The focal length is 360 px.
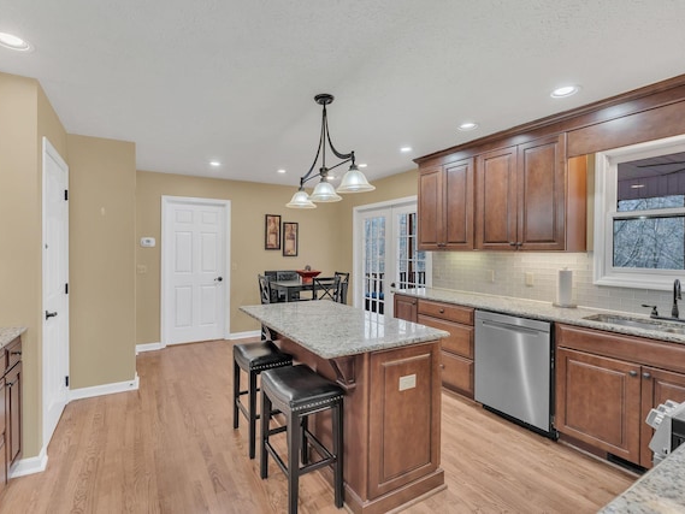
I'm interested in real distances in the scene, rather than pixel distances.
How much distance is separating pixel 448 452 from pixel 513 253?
6.51 ft

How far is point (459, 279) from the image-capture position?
418 cm

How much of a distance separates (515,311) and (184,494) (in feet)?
8.54

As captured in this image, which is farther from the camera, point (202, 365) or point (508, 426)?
point (202, 365)

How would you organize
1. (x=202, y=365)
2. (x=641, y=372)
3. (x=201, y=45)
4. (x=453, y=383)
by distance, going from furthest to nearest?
(x=202, y=365), (x=453, y=383), (x=641, y=372), (x=201, y=45)

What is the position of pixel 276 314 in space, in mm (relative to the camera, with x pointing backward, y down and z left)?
(-2585, 414, 478)

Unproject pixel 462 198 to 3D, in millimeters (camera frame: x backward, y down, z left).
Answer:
(-3741, -598, -1215)

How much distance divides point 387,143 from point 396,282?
2184 millimetres

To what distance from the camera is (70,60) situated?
2.03 meters

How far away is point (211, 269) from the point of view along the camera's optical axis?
5441 mm

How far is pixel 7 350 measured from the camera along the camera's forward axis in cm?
196

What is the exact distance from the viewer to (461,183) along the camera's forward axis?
12.3 feet

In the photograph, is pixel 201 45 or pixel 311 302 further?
pixel 311 302

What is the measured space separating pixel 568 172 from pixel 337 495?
284 cm

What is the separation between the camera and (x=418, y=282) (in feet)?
16.2

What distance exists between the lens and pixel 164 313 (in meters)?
5.04

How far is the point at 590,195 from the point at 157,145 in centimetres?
403

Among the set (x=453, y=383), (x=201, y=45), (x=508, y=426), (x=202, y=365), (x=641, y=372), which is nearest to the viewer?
(x=201, y=45)

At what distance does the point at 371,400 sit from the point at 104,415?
2.48 metres

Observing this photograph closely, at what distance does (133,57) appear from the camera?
1990mm

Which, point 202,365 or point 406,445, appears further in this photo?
point 202,365

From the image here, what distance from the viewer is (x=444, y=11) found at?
167cm

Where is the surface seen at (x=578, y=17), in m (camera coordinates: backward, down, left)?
(-1.72, -1.10, -1.08)
